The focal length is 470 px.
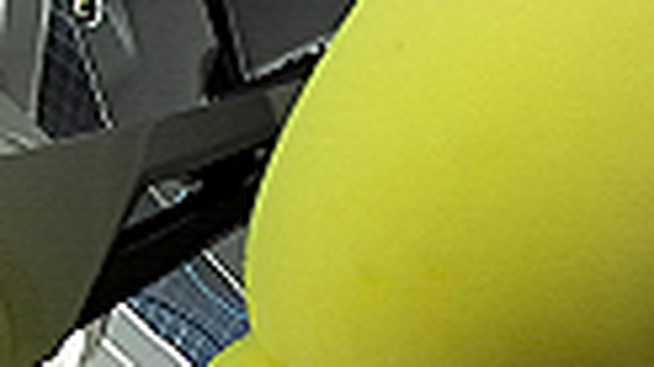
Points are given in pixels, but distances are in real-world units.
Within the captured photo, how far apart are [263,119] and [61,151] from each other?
0.131 m

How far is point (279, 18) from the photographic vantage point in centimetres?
50.4

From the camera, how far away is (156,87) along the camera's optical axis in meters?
0.574

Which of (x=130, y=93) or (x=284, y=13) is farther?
(x=130, y=93)

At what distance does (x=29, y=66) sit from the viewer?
105.8 centimetres

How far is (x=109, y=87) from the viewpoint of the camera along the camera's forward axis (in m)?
0.618

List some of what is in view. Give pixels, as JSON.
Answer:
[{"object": "yellow sponge", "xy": [518, 178]}]

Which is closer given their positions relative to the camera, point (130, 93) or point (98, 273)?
point (98, 273)

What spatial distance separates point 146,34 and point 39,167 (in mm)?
453

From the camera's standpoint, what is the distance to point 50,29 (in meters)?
1.023

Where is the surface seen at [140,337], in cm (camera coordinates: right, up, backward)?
(-45.9, -38.1, -111.0)

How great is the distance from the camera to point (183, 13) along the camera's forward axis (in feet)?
1.725

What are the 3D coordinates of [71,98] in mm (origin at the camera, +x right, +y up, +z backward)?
(-620, 207, -1074)

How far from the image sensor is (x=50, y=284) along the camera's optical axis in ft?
0.507

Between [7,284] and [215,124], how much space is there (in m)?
0.134

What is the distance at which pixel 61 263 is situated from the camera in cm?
15.9

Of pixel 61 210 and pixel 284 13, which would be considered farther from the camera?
pixel 284 13

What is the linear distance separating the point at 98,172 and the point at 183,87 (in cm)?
39.3
